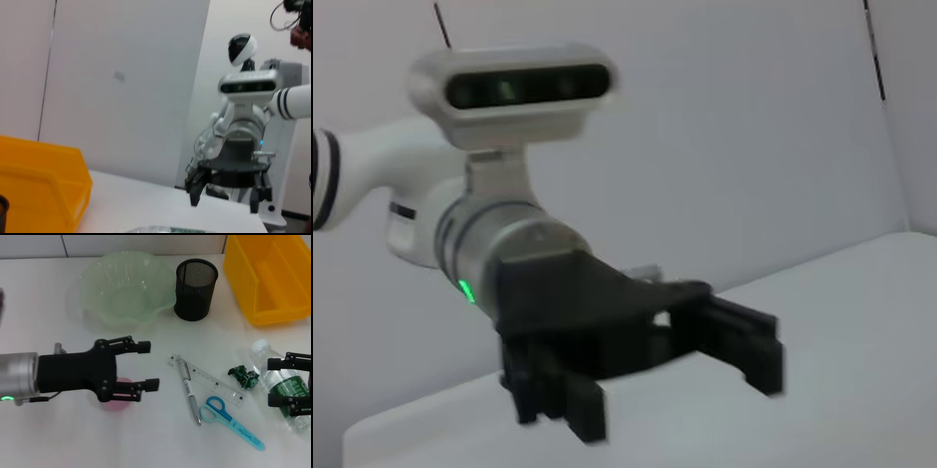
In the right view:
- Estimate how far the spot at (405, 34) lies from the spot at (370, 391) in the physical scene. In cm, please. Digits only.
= 32.5
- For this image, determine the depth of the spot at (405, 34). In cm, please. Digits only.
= 87.5
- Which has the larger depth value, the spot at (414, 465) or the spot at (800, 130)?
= spot at (800, 130)
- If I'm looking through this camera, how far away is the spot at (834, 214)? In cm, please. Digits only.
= 101.1
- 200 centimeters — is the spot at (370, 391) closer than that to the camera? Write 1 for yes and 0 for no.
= 1
